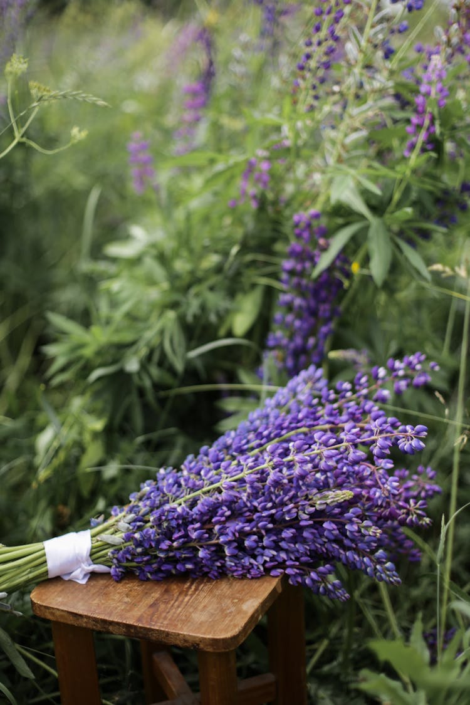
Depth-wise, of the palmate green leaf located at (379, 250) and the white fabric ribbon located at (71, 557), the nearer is the white fabric ribbon.
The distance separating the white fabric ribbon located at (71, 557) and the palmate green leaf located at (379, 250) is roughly 0.6 m.
